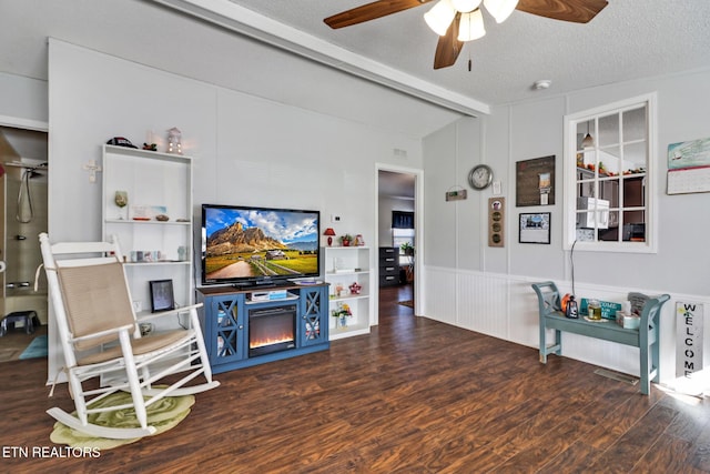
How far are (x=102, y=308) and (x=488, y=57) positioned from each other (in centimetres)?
361

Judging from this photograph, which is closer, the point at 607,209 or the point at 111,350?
the point at 111,350

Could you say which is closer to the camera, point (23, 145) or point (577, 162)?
point (577, 162)

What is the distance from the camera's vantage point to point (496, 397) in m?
2.50

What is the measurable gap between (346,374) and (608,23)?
3291 mm

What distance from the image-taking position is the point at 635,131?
4.42 m

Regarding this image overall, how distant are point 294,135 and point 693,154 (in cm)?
361

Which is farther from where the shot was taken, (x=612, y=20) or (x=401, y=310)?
(x=401, y=310)

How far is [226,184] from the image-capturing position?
3.41m

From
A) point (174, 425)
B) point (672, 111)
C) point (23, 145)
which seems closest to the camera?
point (174, 425)

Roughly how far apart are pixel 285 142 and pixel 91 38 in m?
1.79

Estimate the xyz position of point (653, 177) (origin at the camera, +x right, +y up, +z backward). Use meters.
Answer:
(2.54, 0.51, -2.87)

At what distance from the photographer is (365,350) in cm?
351

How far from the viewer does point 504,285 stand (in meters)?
3.91

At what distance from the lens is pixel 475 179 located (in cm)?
423

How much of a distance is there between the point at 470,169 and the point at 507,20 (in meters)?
2.01

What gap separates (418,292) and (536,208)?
2.00 metres

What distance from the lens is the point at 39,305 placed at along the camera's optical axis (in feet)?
14.2

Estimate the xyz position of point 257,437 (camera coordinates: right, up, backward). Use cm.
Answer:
(-57, -119, -200)

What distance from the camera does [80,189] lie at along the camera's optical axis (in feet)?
9.15

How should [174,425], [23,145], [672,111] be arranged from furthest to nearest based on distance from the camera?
1. [23,145]
2. [672,111]
3. [174,425]

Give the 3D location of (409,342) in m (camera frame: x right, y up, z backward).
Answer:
(0.61, -1.18, -3.78)

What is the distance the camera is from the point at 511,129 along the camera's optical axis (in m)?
3.86
